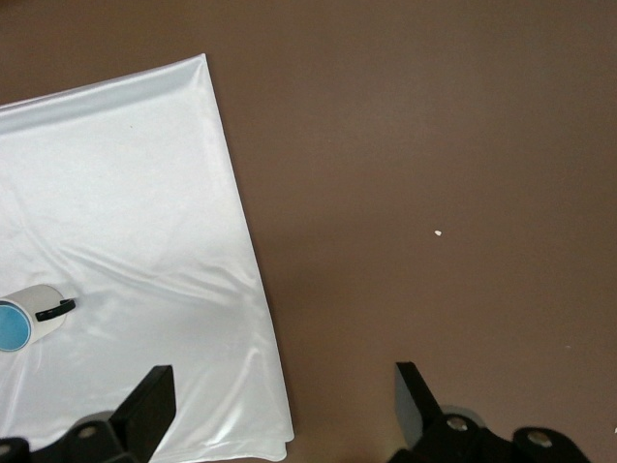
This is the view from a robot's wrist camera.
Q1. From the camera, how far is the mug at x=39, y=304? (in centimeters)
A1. It's 61.0 cm away.

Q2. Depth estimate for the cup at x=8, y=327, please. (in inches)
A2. Around 23.1 in.

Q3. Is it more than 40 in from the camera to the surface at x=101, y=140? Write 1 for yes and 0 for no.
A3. 0

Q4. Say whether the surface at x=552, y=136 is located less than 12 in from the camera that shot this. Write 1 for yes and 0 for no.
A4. 0

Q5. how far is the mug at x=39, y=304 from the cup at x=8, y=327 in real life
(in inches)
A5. roughly 2.0 in

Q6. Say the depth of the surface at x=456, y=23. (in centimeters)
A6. 55.6 cm, roughly.

